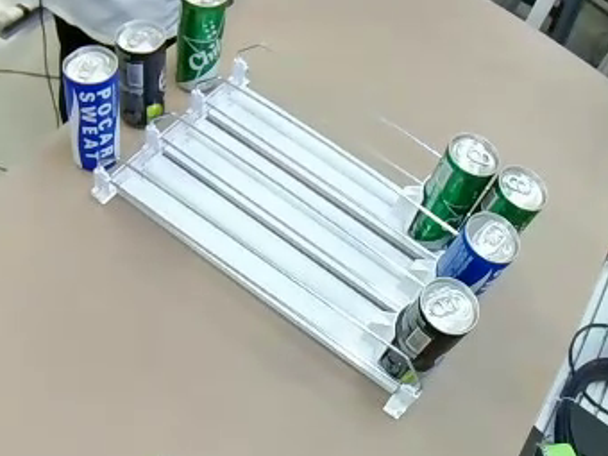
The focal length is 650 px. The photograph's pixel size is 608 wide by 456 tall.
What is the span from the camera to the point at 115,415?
529 mm

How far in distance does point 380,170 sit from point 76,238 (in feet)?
1.131

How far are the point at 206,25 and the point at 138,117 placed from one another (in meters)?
0.124

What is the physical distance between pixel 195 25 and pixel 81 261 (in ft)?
0.911

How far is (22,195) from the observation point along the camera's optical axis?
2.062ft

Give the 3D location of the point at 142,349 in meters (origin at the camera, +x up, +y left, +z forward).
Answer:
(-0.109, 0.147, 0.568)

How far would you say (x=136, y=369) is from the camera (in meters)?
0.556

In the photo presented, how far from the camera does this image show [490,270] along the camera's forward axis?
0.537 meters

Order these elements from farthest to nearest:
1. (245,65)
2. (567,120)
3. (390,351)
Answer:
(567,120) → (245,65) → (390,351)

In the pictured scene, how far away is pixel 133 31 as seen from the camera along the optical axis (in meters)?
0.629

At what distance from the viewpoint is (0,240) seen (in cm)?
59.6

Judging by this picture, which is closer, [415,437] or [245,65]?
[415,437]

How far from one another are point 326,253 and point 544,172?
343mm

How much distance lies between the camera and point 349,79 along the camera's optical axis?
0.819 meters

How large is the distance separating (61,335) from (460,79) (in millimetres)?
618

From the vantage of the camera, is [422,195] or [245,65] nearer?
[422,195]

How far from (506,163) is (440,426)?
0.369 m

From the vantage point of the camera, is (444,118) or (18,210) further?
(444,118)

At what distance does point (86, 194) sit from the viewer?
64.5 centimetres

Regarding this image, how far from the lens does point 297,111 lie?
768mm

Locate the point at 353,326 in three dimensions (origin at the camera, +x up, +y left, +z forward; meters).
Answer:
(-0.094, -0.047, 0.616)

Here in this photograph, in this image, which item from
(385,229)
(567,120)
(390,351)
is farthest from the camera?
(567,120)

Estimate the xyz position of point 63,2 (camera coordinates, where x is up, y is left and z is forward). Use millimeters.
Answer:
(383, 398, 994)
